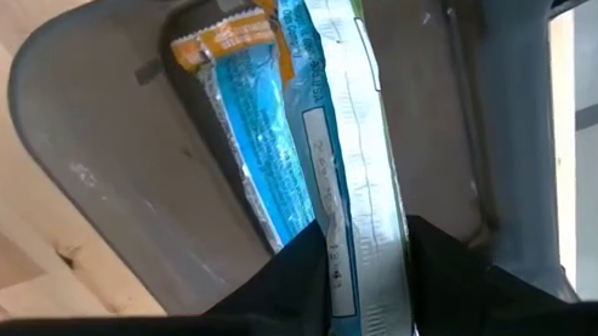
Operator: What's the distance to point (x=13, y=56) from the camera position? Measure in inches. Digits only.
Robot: 6.2
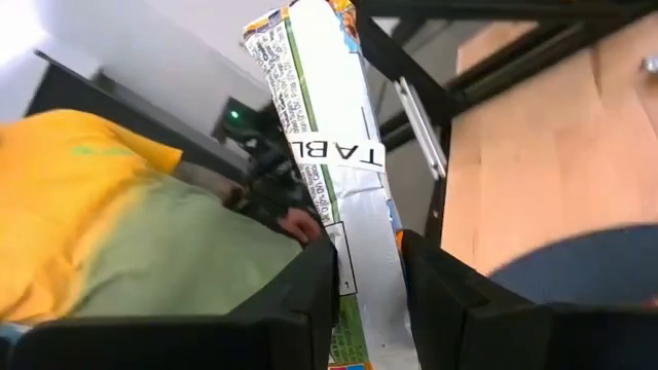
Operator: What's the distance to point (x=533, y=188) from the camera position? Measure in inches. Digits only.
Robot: 13.6
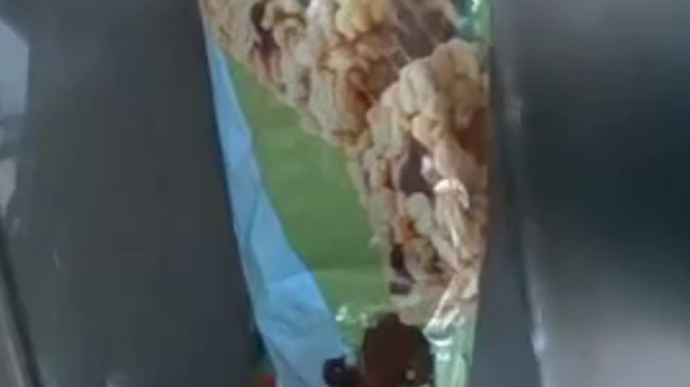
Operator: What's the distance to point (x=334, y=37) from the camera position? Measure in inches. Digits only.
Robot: 3.1
